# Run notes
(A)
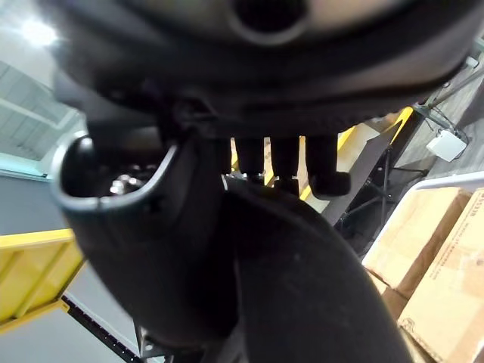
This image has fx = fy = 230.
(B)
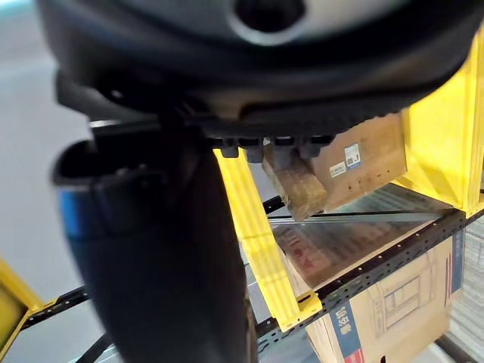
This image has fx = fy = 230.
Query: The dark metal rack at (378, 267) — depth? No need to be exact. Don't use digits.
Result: fifty-two centimetres
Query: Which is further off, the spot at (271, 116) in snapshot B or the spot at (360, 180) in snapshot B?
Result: the spot at (360, 180) in snapshot B
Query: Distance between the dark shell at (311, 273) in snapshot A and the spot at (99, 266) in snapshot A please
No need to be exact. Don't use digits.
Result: six centimetres
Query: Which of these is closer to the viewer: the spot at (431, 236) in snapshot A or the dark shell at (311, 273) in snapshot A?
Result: the dark shell at (311, 273) in snapshot A
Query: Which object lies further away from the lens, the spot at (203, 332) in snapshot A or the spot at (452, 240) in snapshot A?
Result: the spot at (452, 240) in snapshot A
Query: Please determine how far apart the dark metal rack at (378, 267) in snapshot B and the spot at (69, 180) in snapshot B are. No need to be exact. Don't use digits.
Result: sixty-one centimetres
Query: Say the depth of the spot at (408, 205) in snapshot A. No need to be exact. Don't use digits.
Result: fifty-one centimetres
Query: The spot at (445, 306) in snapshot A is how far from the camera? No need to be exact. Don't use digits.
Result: thirty-one centimetres
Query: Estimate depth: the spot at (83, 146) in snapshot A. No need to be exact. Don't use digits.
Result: six centimetres
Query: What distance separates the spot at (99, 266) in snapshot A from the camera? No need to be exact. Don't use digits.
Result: six centimetres
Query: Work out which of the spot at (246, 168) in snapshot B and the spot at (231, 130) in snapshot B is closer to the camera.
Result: the spot at (231, 130) in snapshot B
